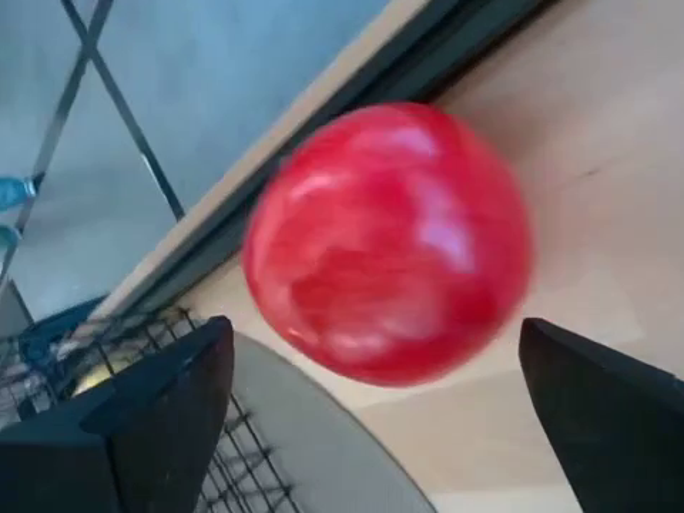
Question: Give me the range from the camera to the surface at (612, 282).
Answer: 0.133 m.

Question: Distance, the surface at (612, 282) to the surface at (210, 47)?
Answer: 1.437 m.

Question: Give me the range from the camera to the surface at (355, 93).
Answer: 0.161 m.

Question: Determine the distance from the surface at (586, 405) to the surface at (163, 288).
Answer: 0.253 m.

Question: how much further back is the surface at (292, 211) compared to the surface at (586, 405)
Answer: 0.038 m.

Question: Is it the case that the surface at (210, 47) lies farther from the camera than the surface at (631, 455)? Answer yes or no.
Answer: Yes.

